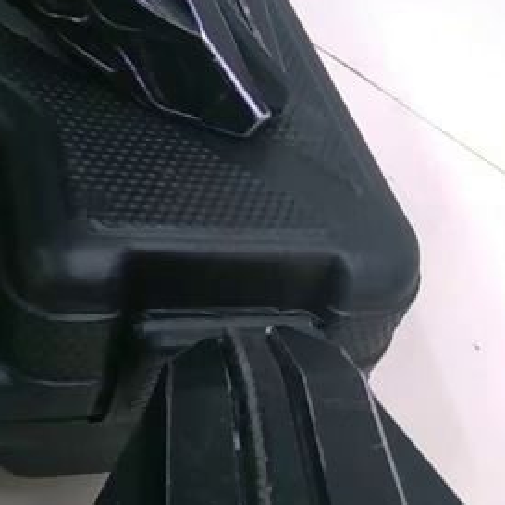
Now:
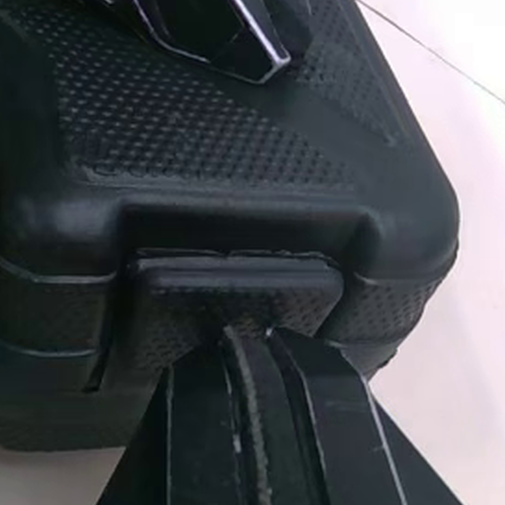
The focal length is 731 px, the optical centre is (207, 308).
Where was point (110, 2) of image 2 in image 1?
[111, 71]
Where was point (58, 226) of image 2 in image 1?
[70, 271]
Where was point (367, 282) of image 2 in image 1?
[340, 314]
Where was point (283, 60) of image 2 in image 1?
[265, 115]
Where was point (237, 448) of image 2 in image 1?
on the gripper
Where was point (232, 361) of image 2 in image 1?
on the gripper
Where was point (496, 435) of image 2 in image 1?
[462, 453]
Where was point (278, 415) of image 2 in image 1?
on the gripper
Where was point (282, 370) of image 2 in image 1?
on the gripper
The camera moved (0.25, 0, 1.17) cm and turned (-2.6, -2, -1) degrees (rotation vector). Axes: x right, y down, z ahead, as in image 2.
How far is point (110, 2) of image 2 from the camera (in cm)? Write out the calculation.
In image 1: (111, 71)
Lens distortion: small
Without the rotation = (111, 71) rotated by (2.6, 2, 1) degrees = (140, 33)
Shift in y = 33 − 2 = 31 px
Pixels from centre = 33 − 308 = -275 px
Depth = (focal length × move down − pixels from centre × move ahead) ÷ shift = (731 × 0 − (-275) × 1.17) ÷ 31 = (0 − (-321.75)) ÷ 31 = 321.75 ÷ 31 = 10.4 cm
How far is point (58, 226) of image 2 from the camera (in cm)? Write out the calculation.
In image 1: (70, 271)
Lens distortion: small
Without the rotation = (70, 271) rotated by (2.6, 2, 1) degrees = (97, 236)
Shift in x = 97 − 58 = 39 px
Pixels from centre = 97 − 207 = -110 px
Depth = (focal length × move right − pixels from centre × move ahead) ÷ shift = (731 × 0.25 − (-110) × 1.17) ÷ 39 = (182.75 − (-128.7)) ÷ 39 = 311.45 ÷ 39 = 8.0 cm
